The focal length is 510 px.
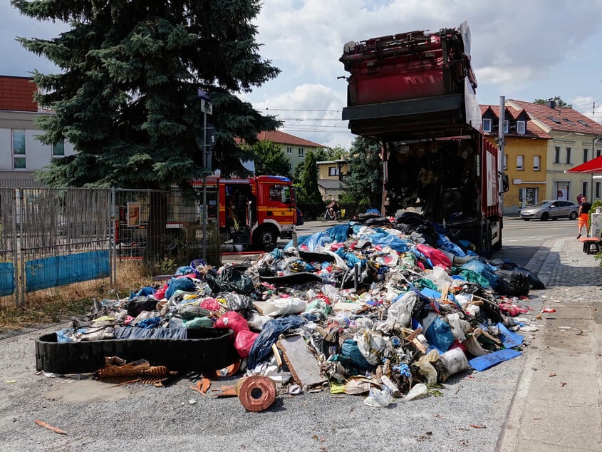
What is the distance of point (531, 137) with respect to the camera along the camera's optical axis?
47351 millimetres

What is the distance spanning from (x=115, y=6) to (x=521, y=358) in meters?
10.3

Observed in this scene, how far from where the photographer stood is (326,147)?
74.9 m

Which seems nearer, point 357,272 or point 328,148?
point 357,272

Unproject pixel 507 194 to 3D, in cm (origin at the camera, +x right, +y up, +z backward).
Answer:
(1938, 297, -4793)

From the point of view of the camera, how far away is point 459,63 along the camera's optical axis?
8.97 meters

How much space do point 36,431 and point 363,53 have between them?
8092 mm

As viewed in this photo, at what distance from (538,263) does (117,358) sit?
10.9 metres

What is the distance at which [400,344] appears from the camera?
16.6ft

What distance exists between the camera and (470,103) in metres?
9.97

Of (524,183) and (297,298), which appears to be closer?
(297,298)

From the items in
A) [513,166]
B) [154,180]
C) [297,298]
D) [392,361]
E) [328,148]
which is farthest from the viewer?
[328,148]

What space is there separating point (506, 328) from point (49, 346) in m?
5.27

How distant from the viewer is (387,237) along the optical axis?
960cm

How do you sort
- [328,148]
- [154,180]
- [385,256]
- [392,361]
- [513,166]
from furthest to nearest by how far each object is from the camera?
[328,148] > [513,166] > [154,180] > [385,256] > [392,361]

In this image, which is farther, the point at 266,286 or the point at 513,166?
the point at 513,166

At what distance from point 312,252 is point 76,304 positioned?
3.91 meters

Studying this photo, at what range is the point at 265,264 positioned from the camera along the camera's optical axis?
8.41 metres

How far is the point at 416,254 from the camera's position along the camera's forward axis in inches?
353

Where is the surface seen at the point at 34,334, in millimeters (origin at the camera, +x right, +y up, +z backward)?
(-3496, -1426, -6751)

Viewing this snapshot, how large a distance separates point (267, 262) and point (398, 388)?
4.21m

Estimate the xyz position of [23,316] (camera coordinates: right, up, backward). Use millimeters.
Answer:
(-3990, -1295, -7392)

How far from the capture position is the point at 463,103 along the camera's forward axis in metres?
9.21
